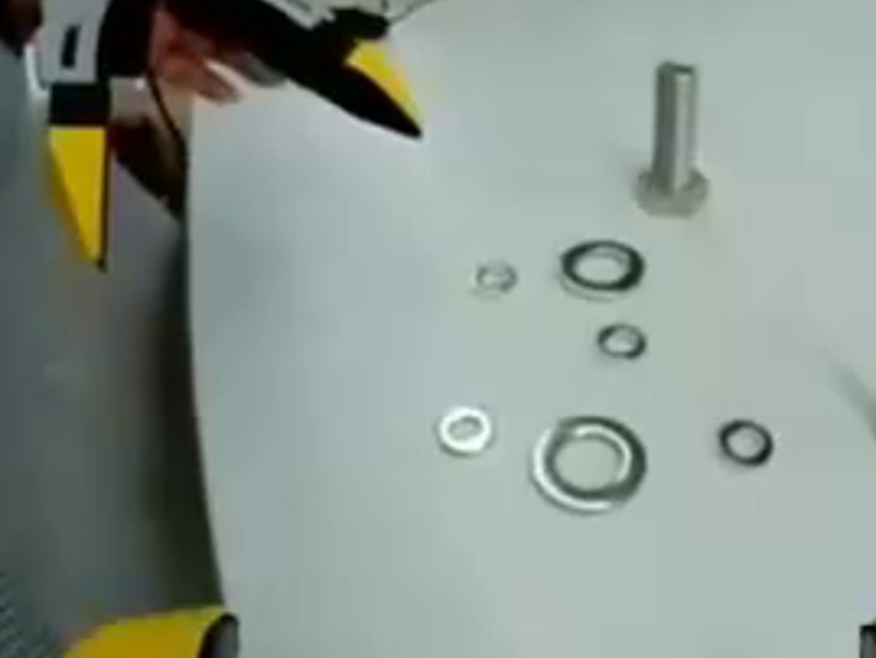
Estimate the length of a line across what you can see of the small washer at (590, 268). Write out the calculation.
True size ≈ 3.3 cm
Opposite edges: (561, 268), (643, 268)
Size in the image = 643 - 561 = 82 px
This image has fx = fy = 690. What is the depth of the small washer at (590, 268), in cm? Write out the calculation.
Distance = focal length * true size / size in the image = 690 * 3.3 / 82 = 27.8 cm
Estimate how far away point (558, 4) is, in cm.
56.1
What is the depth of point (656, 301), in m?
0.264
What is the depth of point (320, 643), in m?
0.173
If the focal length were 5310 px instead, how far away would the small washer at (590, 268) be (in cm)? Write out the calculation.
Distance = focal length * true size / size in the image = 5310 * 3.3 / 82 = 213.7 cm
